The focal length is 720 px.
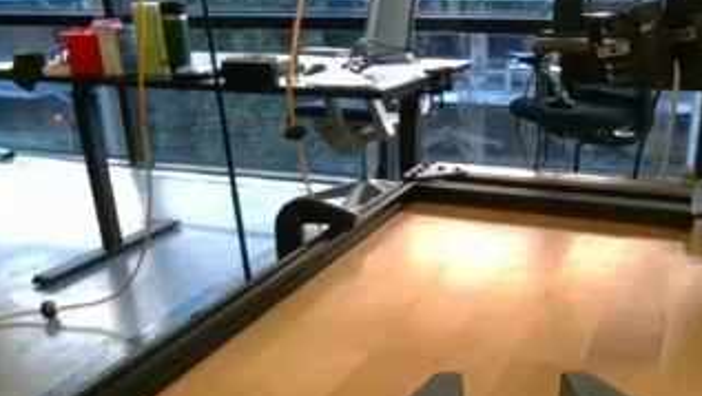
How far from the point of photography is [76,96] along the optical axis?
2800mm

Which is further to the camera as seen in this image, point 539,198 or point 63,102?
point 63,102

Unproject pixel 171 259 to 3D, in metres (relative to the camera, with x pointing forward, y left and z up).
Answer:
(3.041, 0.723, -0.261)

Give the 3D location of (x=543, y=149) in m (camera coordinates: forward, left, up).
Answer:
(3.025, -0.825, 0.208)

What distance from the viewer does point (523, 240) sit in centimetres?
68.1

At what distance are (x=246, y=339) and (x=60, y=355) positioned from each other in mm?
1975

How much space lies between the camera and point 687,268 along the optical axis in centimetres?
59.5

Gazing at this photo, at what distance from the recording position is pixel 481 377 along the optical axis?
1.461 feet

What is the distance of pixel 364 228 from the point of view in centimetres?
70.4

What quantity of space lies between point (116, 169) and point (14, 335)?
5.587 ft

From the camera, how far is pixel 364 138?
287.3cm

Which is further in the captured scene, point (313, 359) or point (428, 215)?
point (428, 215)

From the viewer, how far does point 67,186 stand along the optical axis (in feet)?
13.356

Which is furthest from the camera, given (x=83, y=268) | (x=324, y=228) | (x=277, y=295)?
(x=83, y=268)

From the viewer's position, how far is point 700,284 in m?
0.563

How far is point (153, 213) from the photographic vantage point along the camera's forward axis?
3558 millimetres

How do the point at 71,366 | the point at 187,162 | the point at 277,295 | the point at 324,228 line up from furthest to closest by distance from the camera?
1. the point at 187,162
2. the point at 71,366
3. the point at 324,228
4. the point at 277,295

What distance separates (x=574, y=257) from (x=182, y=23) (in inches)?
74.67

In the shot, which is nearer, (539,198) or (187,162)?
(539,198)

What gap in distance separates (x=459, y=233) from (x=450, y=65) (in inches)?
72.21

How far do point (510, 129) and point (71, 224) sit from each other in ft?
6.815

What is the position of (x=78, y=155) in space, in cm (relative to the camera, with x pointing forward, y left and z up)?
(456.3, 160.1, 23.3)

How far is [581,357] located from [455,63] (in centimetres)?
214.2
